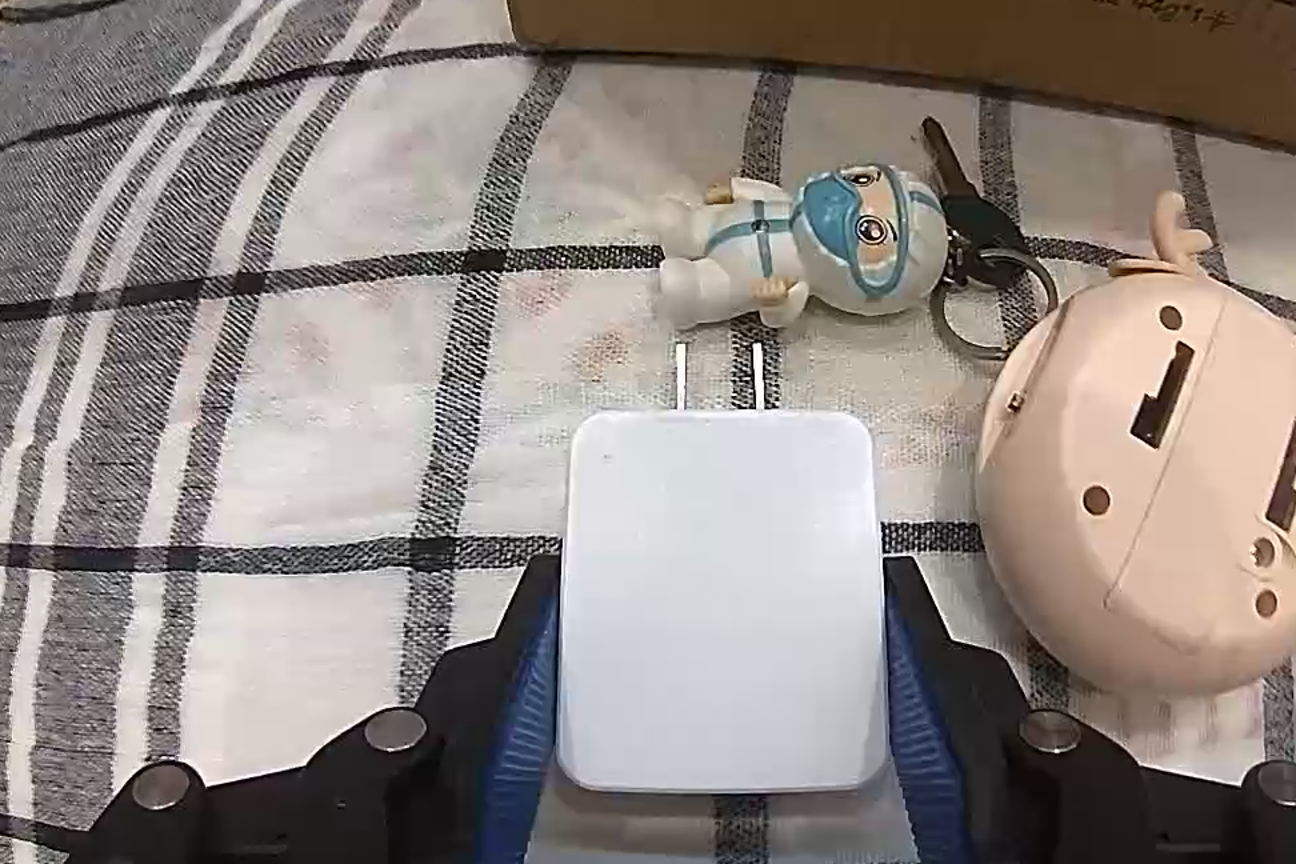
Q: I'm curious how wide the white charger cube is. (in centimetres)
A: 4.3
Q: I'm trying to tell which is farther from the camera, the white charger cube or the small figurine keychain at (859, 239).
A: small figurine keychain
